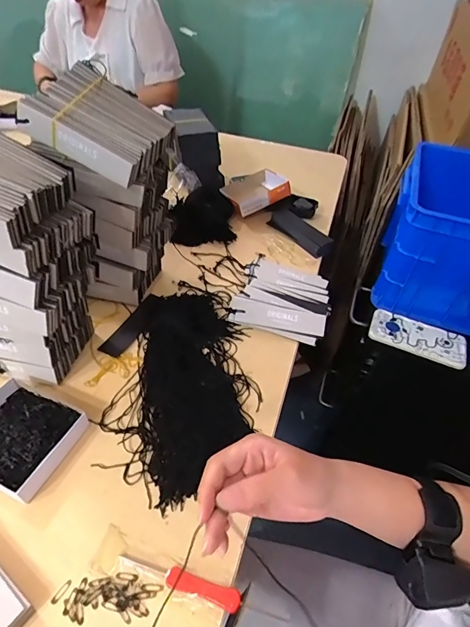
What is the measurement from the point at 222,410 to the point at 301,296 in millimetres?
226

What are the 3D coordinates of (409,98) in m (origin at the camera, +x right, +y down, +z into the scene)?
(0.645, -0.794, 1.408)

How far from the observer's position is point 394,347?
0.671 meters

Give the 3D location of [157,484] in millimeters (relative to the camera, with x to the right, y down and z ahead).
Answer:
(-78, 174, 386)

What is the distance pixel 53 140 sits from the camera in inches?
15.80

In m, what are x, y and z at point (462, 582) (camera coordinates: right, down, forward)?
(0.189, 0.224, 0.316)

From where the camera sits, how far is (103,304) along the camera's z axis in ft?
1.841

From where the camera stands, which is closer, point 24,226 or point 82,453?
point 24,226

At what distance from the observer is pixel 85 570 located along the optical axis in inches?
13.20

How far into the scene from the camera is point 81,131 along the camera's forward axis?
1.302 feet

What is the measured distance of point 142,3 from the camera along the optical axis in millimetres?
1145

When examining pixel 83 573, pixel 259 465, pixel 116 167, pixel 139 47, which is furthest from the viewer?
pixel 139 47

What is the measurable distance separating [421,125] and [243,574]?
1.394 meters

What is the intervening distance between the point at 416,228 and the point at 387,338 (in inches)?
7.64

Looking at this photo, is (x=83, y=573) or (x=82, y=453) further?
(x=82, y=453)

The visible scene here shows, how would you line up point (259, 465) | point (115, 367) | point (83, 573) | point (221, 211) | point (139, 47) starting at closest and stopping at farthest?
point (259, 465), point (83, 573), point (115, 367), point (221, 211), point (139, 47)

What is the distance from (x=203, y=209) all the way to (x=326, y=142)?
1818mm

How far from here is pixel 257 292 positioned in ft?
1.866

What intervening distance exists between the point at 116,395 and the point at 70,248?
0.590 feet

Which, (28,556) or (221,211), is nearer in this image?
(28,556)

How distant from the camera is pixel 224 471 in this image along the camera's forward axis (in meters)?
0.283

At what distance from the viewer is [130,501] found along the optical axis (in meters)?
0.376

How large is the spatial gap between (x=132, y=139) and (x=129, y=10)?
1061mm
